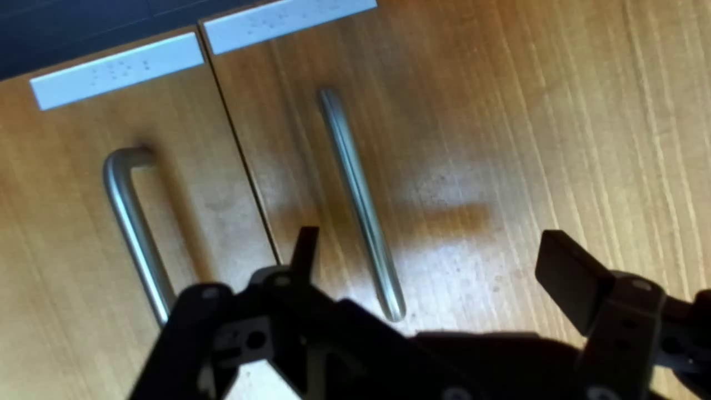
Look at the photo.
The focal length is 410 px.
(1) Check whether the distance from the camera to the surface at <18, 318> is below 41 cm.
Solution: Yep.
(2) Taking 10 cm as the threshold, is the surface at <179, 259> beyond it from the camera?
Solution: Yep.
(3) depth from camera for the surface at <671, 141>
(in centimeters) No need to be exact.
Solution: About 19 cm.
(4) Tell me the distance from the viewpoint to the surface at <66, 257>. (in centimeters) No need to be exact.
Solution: About 19 cm.
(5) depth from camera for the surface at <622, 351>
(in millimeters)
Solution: About 83 mm.
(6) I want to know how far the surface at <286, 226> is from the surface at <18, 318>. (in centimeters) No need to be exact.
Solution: About 13 cm.
